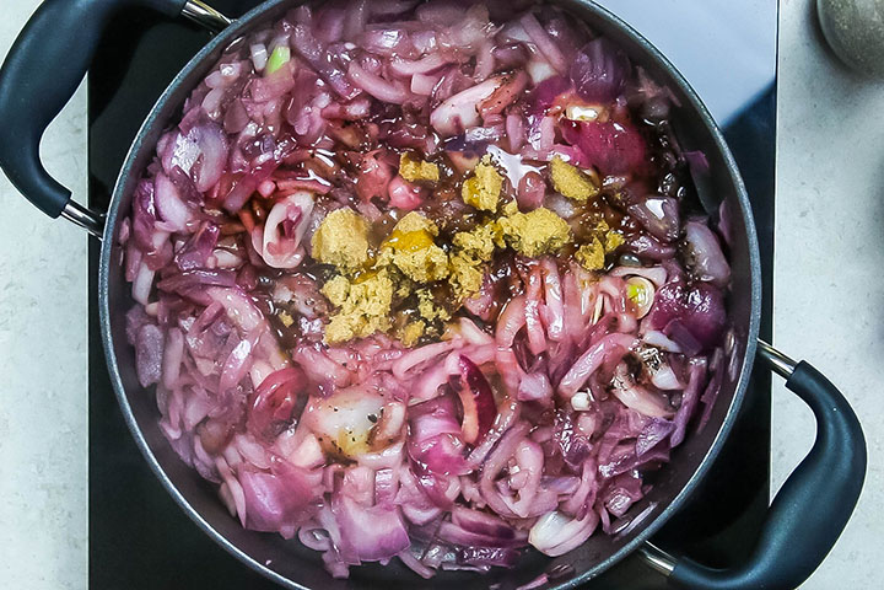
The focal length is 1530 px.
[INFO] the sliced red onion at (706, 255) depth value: 64.7cm
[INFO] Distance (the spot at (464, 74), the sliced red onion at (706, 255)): 12.8cm
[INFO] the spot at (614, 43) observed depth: 63.7cm
